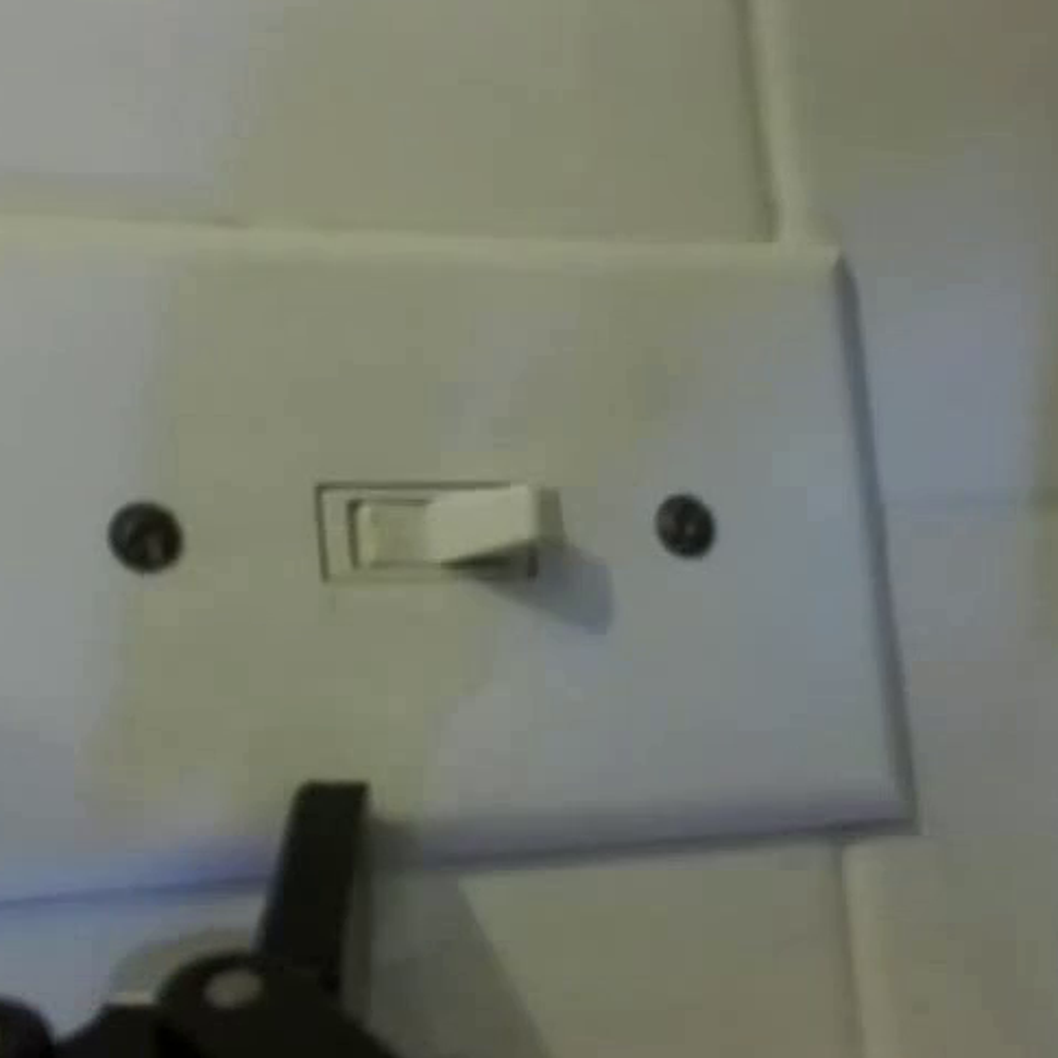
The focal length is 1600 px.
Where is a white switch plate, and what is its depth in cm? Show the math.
Pixel: (631, 701)
Edge pixels: (340, 239), (389, 824)
Size in pixels = sqrt((389 - 340)^2 + (824 - 239)^2) = 587 px
Actual size: about 6.3 cm
Depth = focal length * actual size / size in pixels = 1600 * 6.3 / 587 = 17.2 cm
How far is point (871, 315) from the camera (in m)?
0.20
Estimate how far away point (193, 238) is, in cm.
16.9
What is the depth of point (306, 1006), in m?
0.12
